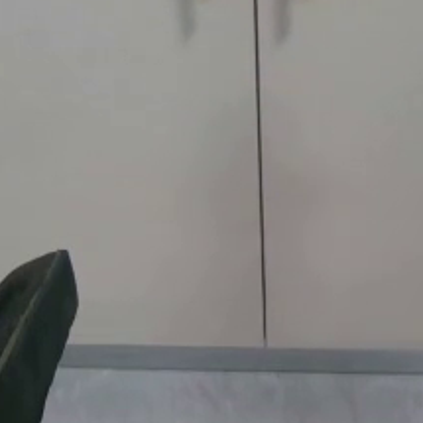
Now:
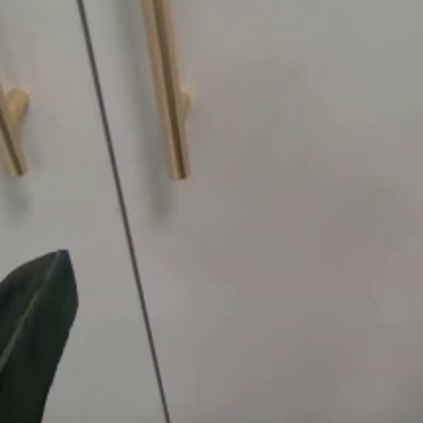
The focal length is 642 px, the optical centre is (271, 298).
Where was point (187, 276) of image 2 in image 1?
[292, 80]
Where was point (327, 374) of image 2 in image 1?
[377, 166]
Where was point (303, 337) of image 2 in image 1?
[363, 132]
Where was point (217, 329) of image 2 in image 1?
[306, 126]
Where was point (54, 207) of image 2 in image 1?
[215, 26]
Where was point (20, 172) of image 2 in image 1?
out of view
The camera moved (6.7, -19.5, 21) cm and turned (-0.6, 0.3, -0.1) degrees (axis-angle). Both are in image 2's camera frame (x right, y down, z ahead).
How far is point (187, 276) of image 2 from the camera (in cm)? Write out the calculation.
Same point in image 1: (292, 80)
Lens distortion: small
Without the rotation = (292, 80) rotated by (0.6, -0.3, 0.1) degrees = (289, 73)
Disparity in y = 73 − 276 = -203 px
Pixels from centre = 73 − 298 = -225 px
Depth = (focal length × move down − pixels from centre × move ahead) ÷ disparity = (642 × (-19.5) − (-225) × 21) ÷ (-203) = (-12519 − (-4725)) ÷ (-203) = -7794 ÷ (-203) = 38.4 cm
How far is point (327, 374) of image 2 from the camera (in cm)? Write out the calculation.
Same point in image 1: (377, 166)
Lens distortion: small
Without the rotation = (377, 166) rotated by (0.6, -0.3, 0.1) degrees = (374, 159)
Disparity in y = 159 − 374 = -215 px
Pixels from centre = 159 − 298 = -139 px
Depth = (focal length × move down − pixels from centre × move ahead) ÷ disparity = (642 × (-19.5) − (-139) × 21) ÷ (-215) = (-12519 − (-2919)) ÷ (-215) = -9600 ÷ (-215) = 44.7 cm
